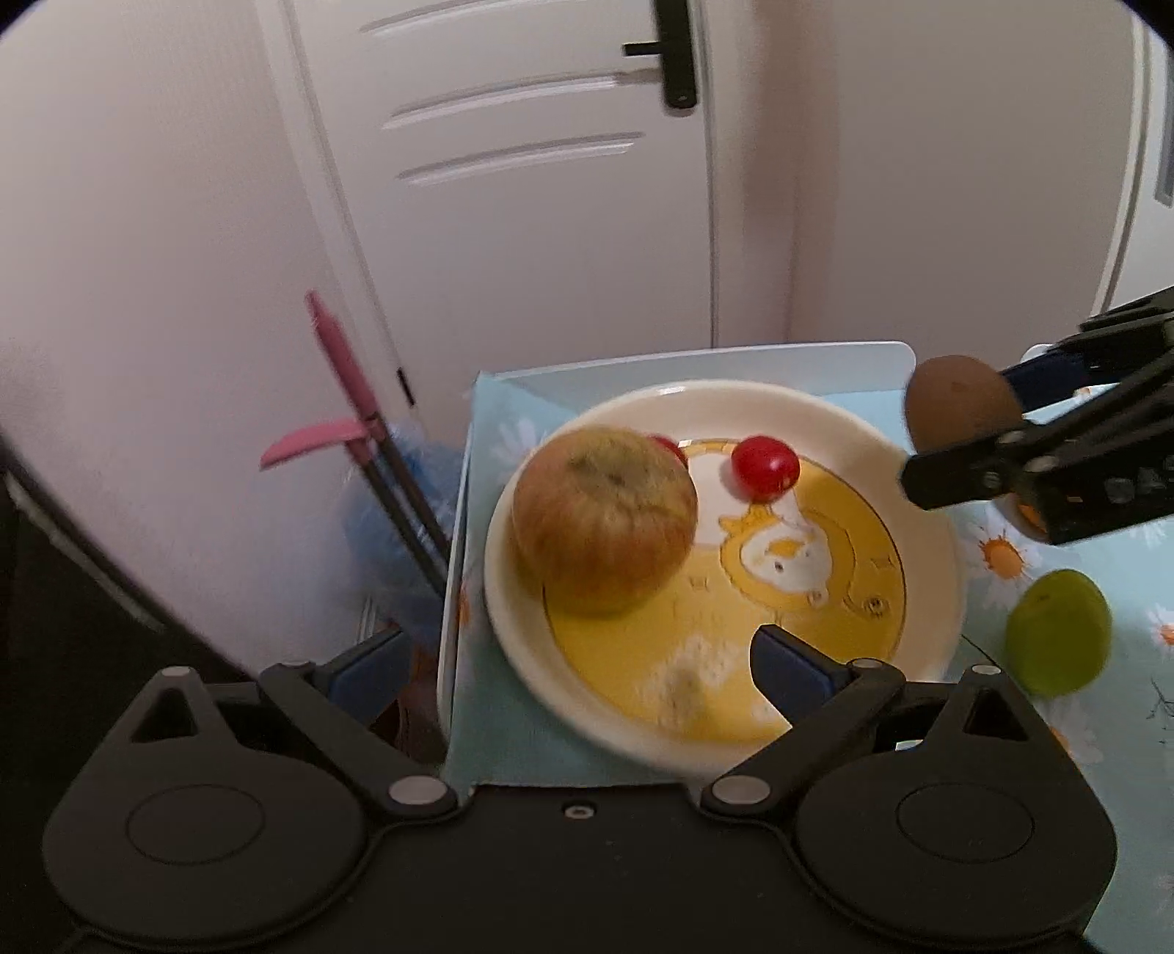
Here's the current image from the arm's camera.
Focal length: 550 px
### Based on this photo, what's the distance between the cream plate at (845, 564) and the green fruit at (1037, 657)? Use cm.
About 10.1 centimetres.

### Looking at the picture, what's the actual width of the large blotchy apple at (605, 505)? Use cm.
About 7.0 centimetres.

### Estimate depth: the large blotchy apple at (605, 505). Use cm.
About 18.6 centimetres.

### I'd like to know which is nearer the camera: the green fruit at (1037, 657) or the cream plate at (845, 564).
The green fruit.

